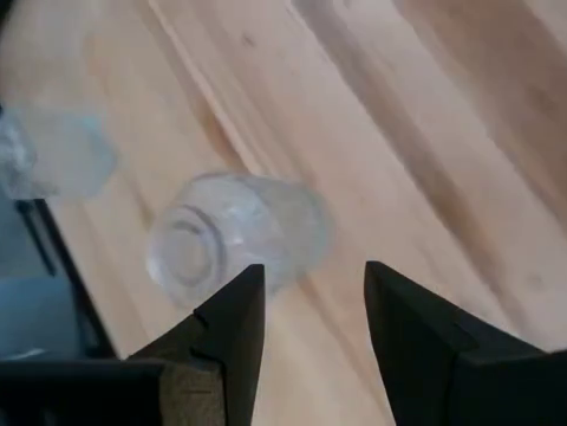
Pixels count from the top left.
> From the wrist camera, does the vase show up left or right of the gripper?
That's left.
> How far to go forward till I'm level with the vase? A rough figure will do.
Roughly 2 inches.
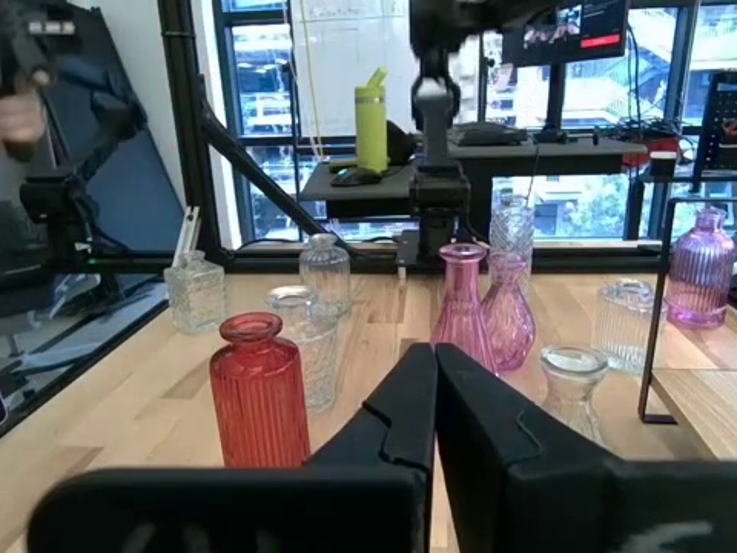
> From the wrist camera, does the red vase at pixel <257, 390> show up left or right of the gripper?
That's left.
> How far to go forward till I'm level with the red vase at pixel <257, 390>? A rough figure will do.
Roughly 5 inches.
